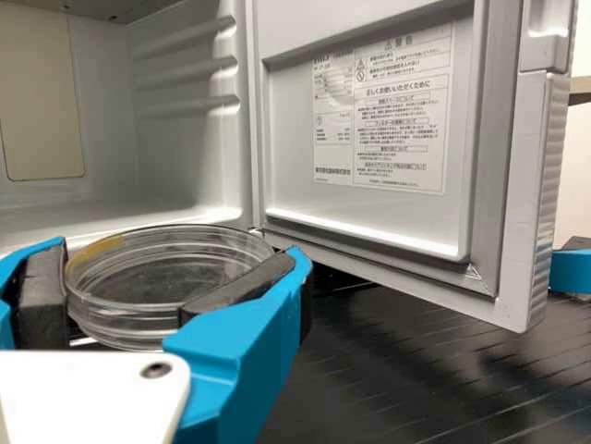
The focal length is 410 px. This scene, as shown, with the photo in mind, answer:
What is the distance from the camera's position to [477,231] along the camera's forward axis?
0.913 ft

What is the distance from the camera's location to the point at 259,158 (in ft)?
1.68

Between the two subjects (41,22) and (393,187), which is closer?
(393,187)

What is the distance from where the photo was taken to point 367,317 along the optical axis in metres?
0.40

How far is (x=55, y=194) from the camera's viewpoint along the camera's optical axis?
66.3 cm

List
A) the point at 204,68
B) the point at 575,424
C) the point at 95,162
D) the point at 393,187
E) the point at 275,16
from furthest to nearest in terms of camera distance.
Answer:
the point at 95,162 > the point at 204,68 > the point at 275,16 > the point at 393,187 > the point at 575,424

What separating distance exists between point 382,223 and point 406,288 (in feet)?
0.19

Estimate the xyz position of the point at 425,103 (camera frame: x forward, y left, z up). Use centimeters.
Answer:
(30.0, -9.6, 8.3)

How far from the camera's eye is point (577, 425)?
235 mm

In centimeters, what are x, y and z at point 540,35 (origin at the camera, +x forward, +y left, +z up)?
(23.3, -14.0, 10.3)

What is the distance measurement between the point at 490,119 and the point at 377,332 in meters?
0.20

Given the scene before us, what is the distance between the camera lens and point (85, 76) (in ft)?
2.14

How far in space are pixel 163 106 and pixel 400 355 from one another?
0.51m

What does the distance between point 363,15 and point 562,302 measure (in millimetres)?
338

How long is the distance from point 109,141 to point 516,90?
2.066ft

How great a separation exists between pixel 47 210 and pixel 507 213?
0.61 metres

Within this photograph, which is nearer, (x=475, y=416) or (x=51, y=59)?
(x=475, y=416)

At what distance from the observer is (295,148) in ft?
1.48

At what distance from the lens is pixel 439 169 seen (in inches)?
11.70

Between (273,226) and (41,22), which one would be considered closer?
(273,226)

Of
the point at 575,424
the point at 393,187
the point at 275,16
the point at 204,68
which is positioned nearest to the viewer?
the point at 575,424

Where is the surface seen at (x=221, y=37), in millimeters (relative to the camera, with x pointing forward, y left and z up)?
(526, 89, 229)

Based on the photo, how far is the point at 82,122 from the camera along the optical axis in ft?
2.18
